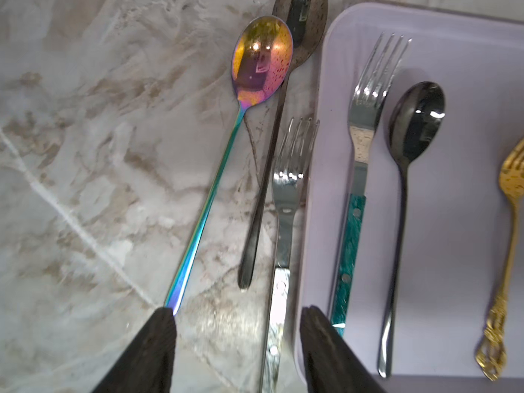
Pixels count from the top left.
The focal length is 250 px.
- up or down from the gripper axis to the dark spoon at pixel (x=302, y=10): Up.
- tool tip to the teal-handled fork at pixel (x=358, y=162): 14.5 cm.
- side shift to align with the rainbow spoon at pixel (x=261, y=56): 1.4 cm right.
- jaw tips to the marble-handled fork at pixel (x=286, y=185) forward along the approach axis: 10.6 cm.
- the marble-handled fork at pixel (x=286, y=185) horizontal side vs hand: Right.
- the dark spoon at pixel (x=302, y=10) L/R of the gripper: Right.
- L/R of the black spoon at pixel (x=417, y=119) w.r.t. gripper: Right.
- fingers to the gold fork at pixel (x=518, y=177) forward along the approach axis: 11.7 cm.
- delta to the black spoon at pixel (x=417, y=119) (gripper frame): 12.3 cm right, 4.2 cm up, 11.1 cm forward.
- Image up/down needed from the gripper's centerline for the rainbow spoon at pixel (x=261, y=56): Up.
